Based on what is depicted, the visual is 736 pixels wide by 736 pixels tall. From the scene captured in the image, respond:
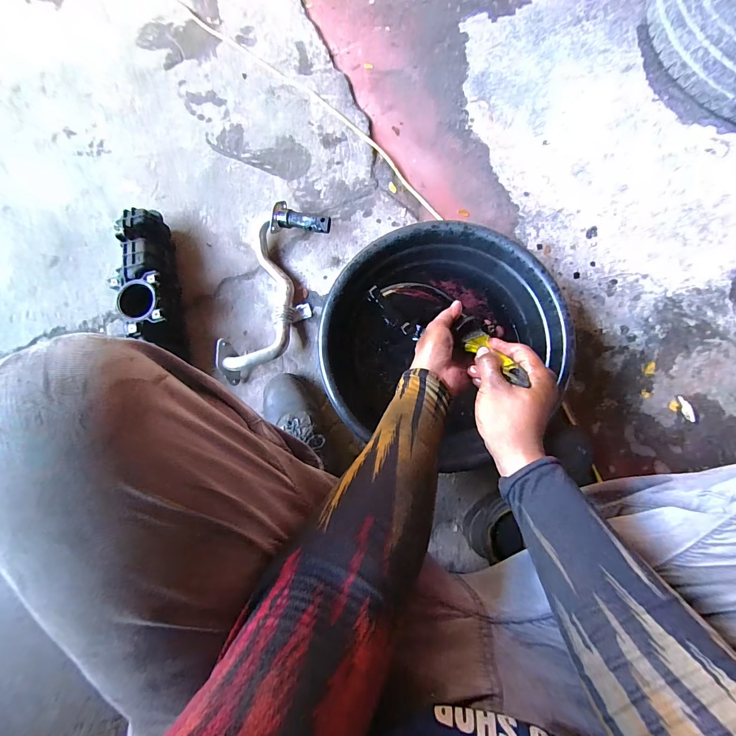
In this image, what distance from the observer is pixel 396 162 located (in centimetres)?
70.3

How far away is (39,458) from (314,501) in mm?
194

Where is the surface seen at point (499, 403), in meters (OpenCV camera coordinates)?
(0.130, 0.036, 0.335)

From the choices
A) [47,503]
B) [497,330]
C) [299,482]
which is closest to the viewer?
[47,503]

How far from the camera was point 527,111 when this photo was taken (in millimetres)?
696

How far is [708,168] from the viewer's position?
658 mm

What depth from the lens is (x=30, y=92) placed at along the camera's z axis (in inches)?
29.38

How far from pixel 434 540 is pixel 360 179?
0.718 metres

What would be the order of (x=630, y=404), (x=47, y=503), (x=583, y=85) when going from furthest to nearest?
(x=583, y=85)
(x=630, y=404)
(x=47, y=503)

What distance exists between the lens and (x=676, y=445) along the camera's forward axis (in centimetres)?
60.8

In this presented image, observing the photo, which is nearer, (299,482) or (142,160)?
(299,482)

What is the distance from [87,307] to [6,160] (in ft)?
1.337

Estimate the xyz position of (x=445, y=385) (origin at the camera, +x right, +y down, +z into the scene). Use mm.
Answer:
(91, 20, 398)

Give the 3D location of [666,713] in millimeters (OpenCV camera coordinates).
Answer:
(175, 202, 197)

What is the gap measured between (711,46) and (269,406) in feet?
3.302

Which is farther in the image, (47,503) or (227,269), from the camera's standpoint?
(227,269)

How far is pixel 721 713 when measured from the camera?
18.6 cm

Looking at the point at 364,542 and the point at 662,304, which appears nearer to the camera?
the point at 364,542

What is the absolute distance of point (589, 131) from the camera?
0.681 meters

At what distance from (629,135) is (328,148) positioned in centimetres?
60.4

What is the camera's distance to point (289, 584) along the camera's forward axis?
22.2 cm

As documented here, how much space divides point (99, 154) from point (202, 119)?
0.773ft

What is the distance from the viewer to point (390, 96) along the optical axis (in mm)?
720
